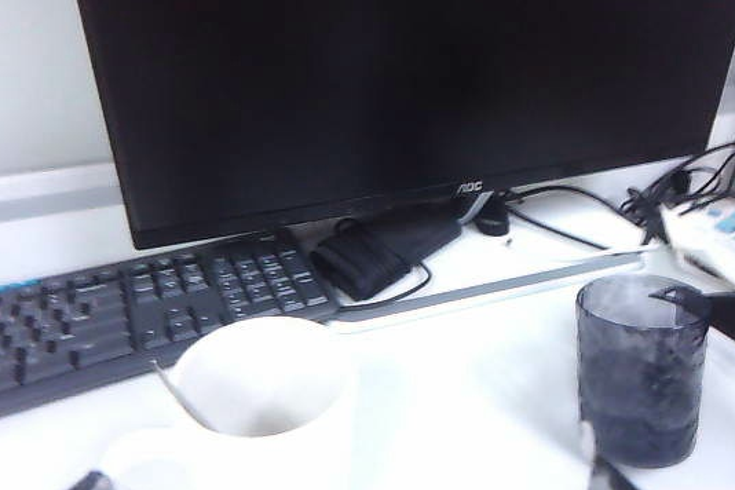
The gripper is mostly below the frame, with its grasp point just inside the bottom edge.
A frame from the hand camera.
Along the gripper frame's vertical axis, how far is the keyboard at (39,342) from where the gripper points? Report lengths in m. 0.206m down
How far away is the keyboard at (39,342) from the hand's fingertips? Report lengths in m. approximately 0.436m
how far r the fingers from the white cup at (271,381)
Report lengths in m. approximately 0.260m
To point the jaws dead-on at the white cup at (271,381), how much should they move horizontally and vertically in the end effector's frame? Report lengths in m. 0.067m left / 0.159m down
